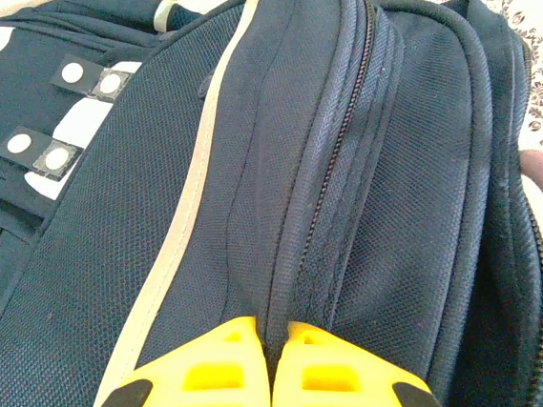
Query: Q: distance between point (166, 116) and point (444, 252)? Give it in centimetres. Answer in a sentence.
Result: My estimate is 10.8 cm.
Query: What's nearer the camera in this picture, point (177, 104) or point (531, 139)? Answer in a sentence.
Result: That would be point (177, 104).
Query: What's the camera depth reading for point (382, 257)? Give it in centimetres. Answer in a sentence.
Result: It's 9.6 cm away.
